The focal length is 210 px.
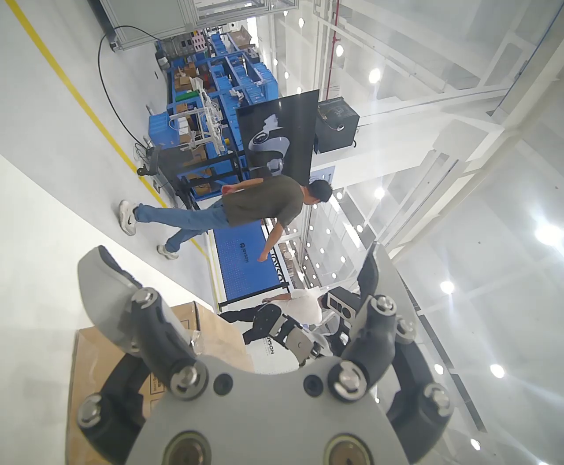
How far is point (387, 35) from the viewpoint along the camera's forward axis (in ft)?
12.08

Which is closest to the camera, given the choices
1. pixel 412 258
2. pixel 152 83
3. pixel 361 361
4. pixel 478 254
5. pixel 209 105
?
pixel 361 361

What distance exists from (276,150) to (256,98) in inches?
73.21

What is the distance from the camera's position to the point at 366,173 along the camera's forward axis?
3.79m

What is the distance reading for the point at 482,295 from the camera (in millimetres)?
3795

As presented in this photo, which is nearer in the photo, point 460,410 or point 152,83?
point 152,83

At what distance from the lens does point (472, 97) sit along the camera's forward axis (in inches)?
135.70

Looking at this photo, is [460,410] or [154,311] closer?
[154,311]

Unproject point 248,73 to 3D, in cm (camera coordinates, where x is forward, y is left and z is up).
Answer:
(399.4, 40.8, 316.6)

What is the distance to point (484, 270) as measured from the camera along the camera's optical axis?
375.8 cm

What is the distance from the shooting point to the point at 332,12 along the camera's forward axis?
3925 mm

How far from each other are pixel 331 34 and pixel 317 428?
6.02 meters

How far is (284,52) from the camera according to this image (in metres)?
5.28

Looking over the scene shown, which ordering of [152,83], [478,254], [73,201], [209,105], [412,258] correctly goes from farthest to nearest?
[412,258]
[478,254]
[152,83]
[209,105]
[73,201]

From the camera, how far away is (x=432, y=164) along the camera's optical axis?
3.90m

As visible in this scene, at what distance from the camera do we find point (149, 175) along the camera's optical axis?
2.12m

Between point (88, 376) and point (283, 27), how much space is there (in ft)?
23.45

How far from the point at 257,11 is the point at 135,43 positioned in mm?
1385

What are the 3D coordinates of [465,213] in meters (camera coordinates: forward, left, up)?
(4.023, -3.905, 0.461)

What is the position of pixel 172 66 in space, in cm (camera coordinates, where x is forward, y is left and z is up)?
(402.2, 194.9, 338.8)

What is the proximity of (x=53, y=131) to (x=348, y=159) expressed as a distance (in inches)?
135.82

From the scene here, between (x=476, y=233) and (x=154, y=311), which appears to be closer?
(x=154, y=311)

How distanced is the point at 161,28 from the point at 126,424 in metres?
3.16
